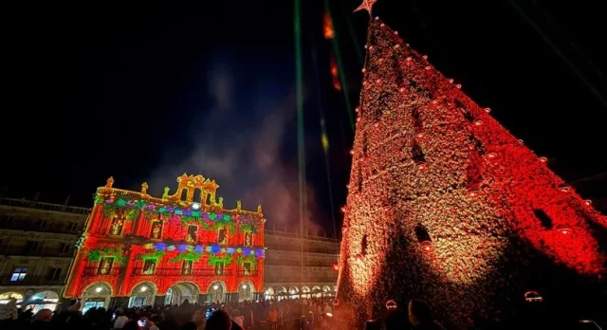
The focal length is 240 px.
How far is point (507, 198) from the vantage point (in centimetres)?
354

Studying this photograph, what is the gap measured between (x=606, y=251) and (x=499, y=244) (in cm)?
103

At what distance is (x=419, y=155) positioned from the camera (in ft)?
15.0

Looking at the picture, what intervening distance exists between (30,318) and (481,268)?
9273mm

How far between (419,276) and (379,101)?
12.2ft

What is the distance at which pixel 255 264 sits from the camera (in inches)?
1150

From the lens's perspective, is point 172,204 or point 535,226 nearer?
point 535,226

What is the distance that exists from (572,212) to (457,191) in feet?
4.42

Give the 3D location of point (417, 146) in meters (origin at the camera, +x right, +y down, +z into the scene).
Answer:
(2.22, -0.36, 4.64)

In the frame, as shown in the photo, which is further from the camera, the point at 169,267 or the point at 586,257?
the point at 169,267

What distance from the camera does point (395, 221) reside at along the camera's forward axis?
175 inches

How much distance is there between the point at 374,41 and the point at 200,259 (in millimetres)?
27226

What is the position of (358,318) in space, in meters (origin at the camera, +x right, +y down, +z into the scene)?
(0.99, 2.79, 4.36)

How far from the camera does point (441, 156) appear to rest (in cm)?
427

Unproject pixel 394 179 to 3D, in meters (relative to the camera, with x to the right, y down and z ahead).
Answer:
(1.78, 0.29, 4.70)

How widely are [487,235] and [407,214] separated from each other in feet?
3.86

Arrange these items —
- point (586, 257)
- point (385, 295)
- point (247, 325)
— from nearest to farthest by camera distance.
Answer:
point (586, 257)
point (385, 295)
point (247, 325)

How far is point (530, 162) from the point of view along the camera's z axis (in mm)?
3949

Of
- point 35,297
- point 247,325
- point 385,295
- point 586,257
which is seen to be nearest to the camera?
point 586,257

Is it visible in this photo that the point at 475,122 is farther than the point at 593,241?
Yes

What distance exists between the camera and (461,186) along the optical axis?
390 cm

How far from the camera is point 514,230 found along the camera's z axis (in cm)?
329

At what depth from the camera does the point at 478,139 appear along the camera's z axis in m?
4.15
